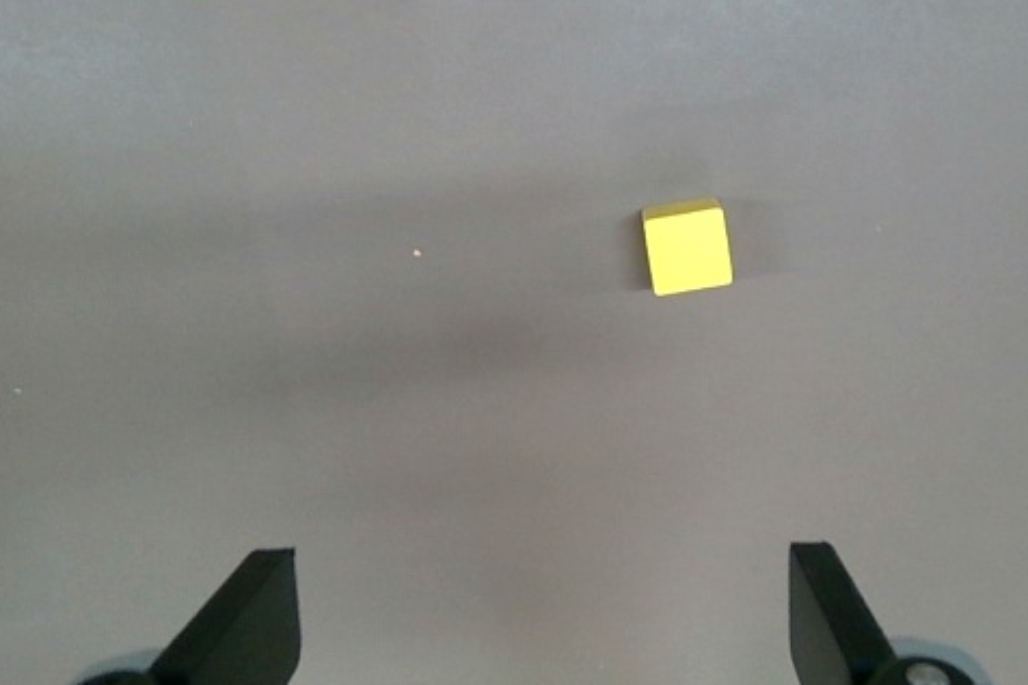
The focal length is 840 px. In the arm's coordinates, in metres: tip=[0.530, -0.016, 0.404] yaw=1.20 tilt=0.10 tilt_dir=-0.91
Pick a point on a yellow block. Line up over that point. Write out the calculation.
Yellow block: at (687, 232)
Going straight down, the gripper lands at: (609, 221)
Error right in the image ≈ 0.050 m
Error up in the image ≈ 0.000 m
Image right, in the arm's axes = (cos(yaw), sin(yaw)) = (cos(1.20), sin(1.20)) = (0.362, 0.932)
Image up, in the arm's axes = (-sin(yaw), cos(yaw)) = (-0.932, 0.362)
Move = error right × image right + error up × image up = 0.050 × (0.362, 0.932) + 0.000 × (-0.932, 0.362) = (0.018, 0.047) m
New position = tip + move = (0.530, -0.016) + (0.018, 0.047) = (0.548, 0.031) m
Distance to move = √(0.018² + 0.047²) = 0.050 m
Lined up to begin with (within 0.02 m)? 0.050 ≥ 0.02, so no
